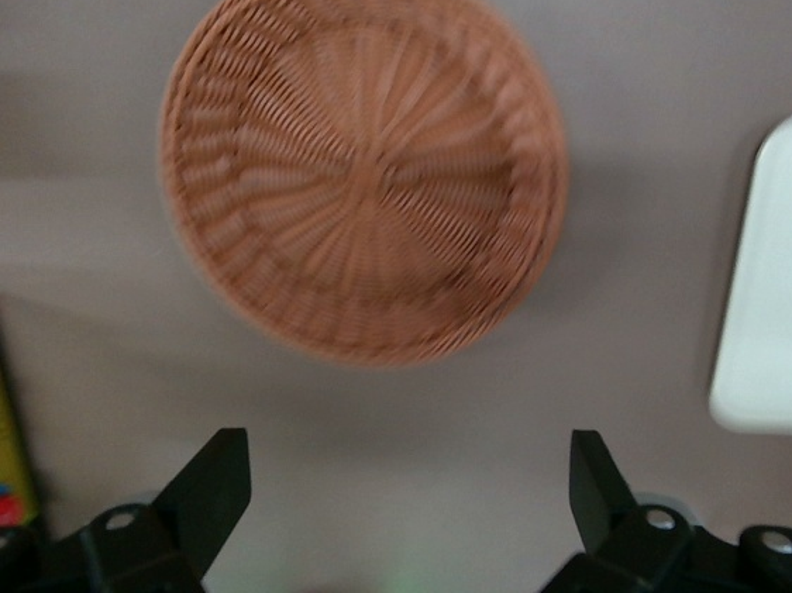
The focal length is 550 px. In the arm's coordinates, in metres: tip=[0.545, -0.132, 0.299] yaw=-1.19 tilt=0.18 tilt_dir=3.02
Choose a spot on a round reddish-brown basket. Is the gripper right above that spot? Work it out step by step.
Round reddish-brown basket: pixel (364, 157)
Spot straight below the gripper: (467, 215)
Gap right in the picture ≈ -0.079 m
Gap up in the picture ≈ 0.047 m
Picture right, in the arm's axes = (cos(yaw), sin(yaw)) = (cos(-1.19), sin(-1.19)) = (0.372, -0.928)
Picture up, in the arm's axes = (-sin(yaw), cos(yaw)) = (0.928, 0.372)
Move = gap right × picture right + gap up × picture up = -0.079 × (0.372, -0.928) + 0.047 × (0.928, 0.372) = (0.014, 0.091) m
New position = tip + move = (0.545, -0.132) + (0.014, 0.091) = (0.559, -0.041) m
Distance to move = √(0.014² + 0.091²) = 0.092 m
Lined up (within 0.02 m)? 0.092 ≥ 0.02, so no
